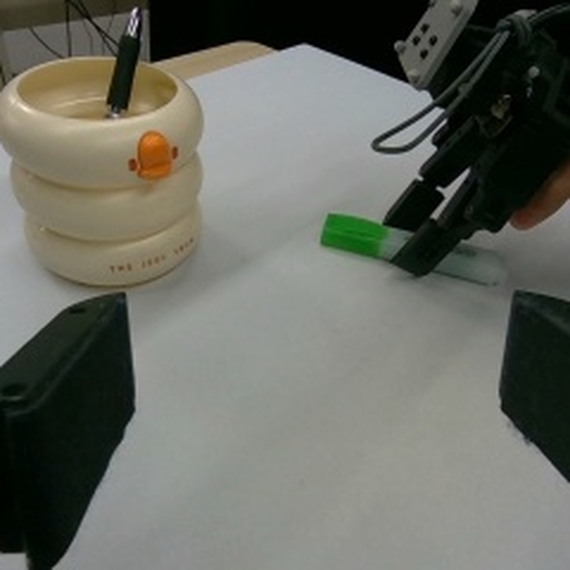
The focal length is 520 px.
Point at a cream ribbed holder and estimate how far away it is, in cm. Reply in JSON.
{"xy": [105, 172], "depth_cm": 23.7}
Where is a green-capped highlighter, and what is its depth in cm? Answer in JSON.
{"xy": [352, 233], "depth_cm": 33.2}
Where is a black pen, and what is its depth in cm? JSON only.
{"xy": [119, 98], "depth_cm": 27.6}
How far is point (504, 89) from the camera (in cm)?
24.9
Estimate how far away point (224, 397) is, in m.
0.248
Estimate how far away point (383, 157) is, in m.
0.443
